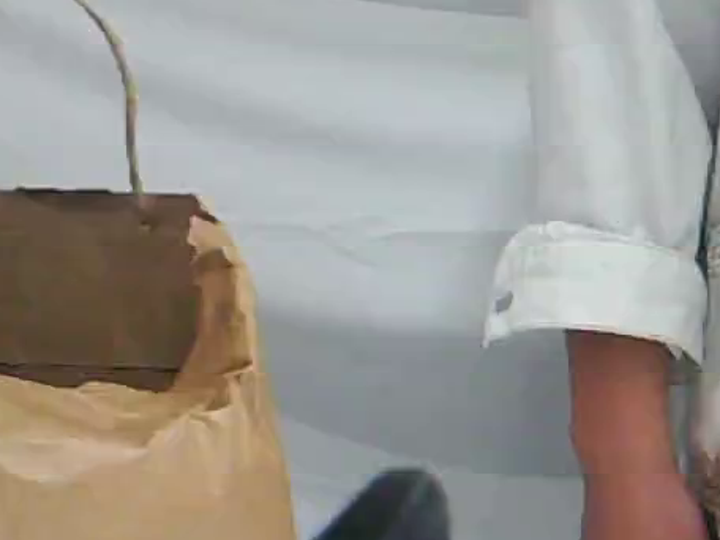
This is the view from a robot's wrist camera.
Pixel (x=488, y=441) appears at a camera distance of 128 cm.
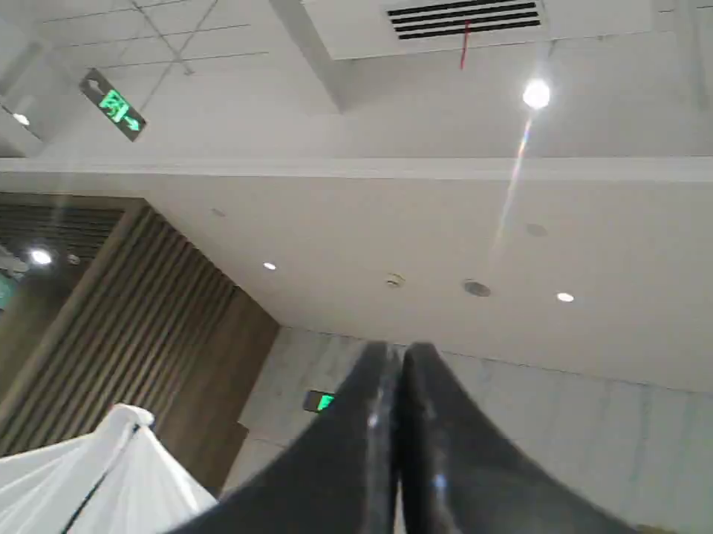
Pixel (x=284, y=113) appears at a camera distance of 365 cm.
